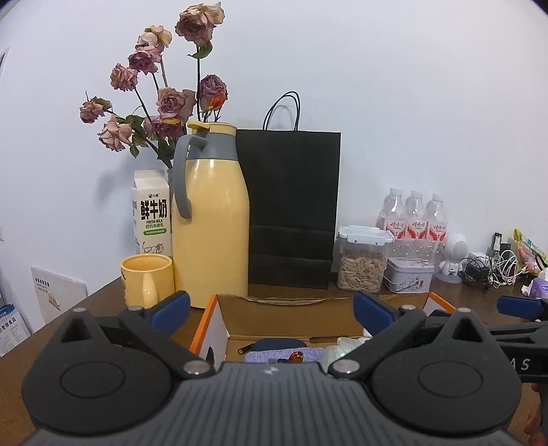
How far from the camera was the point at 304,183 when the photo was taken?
1.662ft

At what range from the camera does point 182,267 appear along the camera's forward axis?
407mm

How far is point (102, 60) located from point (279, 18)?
603mm

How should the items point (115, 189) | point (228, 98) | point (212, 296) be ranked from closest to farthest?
point (212, 296)
point (228, 98)
point (115, 189)

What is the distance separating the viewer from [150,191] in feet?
1.548

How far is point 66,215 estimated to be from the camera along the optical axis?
0.696m

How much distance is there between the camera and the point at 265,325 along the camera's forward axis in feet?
1.086

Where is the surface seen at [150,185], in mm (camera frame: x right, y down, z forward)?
(-248, -89, 476)

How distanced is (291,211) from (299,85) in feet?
1.071

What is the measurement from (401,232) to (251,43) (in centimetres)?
62.3

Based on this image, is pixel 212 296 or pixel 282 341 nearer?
pixel 282 341

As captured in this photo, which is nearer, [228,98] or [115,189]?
[228,98]

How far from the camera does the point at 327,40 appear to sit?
53.0cm

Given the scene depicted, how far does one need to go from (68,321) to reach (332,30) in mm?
764

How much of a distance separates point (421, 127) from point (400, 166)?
0.129 m

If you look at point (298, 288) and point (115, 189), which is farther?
point (115, 189)

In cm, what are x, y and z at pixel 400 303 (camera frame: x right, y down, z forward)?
(19.0, 10.9, 33.5)

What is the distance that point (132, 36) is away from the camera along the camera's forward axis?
562 mm

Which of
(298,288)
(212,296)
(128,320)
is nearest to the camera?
(128,320)

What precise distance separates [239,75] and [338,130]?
29.1 cm

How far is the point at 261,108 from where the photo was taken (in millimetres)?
585

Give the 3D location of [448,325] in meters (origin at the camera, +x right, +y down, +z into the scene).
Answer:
(0.063, 0.034, 0.071)

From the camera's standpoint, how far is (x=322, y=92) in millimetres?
564
